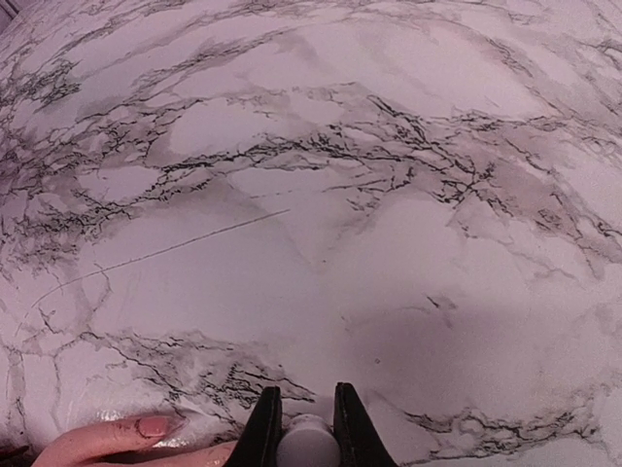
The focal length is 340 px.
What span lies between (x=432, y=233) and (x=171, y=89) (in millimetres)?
192

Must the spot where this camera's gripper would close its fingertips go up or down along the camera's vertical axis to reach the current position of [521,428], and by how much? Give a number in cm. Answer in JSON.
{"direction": "down", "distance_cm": 3.5}

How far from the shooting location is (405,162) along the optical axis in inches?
6.25

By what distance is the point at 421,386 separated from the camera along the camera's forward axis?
12.3cm

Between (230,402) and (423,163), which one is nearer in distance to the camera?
(230,402)

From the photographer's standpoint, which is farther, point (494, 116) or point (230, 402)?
point (494, 116)

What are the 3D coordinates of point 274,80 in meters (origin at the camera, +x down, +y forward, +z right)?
(-0.093, 0.193, -0.018)

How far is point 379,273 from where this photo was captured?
5.64 inches

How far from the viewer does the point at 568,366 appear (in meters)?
0.111

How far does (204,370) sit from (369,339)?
0.076 m

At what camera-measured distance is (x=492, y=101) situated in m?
0.163

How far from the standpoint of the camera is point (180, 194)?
0.578 ft

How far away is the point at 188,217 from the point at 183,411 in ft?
0.322

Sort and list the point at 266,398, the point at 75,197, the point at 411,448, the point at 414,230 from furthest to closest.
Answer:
the point at 75,197 → the point at 414,230 → the point at 411,448 → the point at 266,398

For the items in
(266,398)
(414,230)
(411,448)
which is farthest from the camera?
(414,230)

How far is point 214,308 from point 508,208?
0.489 ft

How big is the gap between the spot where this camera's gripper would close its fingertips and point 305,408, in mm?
42

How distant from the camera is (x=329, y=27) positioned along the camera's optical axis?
0.204 m

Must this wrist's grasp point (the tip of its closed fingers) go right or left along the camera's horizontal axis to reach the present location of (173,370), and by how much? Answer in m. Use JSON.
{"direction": "left", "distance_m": 0.063}

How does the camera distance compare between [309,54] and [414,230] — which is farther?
[309,54]

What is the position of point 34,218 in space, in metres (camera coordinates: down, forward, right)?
(-0.009, 0.198, -0.204)

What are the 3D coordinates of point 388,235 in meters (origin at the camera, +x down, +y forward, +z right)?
(0.002, 0.148, 0.038)

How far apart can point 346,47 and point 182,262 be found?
164mm

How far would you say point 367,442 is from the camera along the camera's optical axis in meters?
0.062

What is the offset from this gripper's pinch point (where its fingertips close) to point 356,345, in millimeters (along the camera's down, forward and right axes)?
(-3, 41, 21)

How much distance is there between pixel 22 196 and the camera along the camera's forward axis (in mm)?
210

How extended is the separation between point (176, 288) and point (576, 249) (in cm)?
20.2
